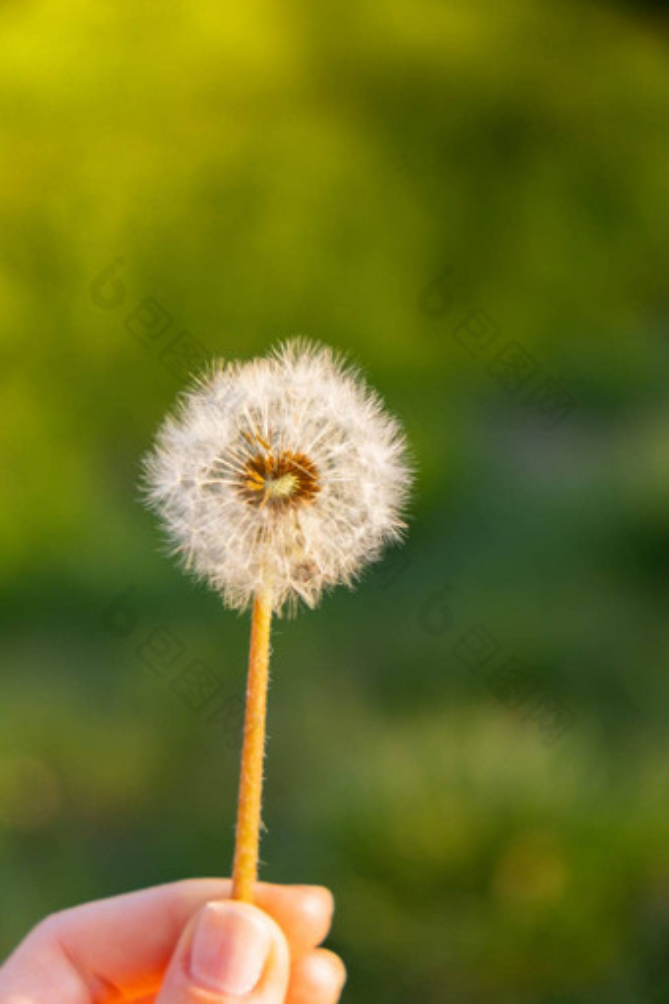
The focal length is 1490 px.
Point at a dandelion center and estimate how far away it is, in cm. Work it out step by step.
Location: (280, 479)
Edge pixels: (241, 481), (317, 479)
Size in pixels = √((317 - 241)² + (481 - 479)²) = 76 px
Real size ≈ 1.2 cm
Distance from the camera = focal length · real size / size in pixels = 1490 · 1.2 / 76 = 23.5 cm
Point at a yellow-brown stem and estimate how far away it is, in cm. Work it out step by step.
Location: (252, 754)
Edge pixels: (244, 900), (264, 593)
Size in pixels = √((264 - 244)² + (900 - 593)²) = 308 px
Real size ≈ 4.4 cm
Distance from the camera = focal length · real size / size in pixels = 1490 · 4.4 / 308 = 21.3 cm
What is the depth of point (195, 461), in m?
0.244
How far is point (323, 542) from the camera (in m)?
0.242
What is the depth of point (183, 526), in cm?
24.4
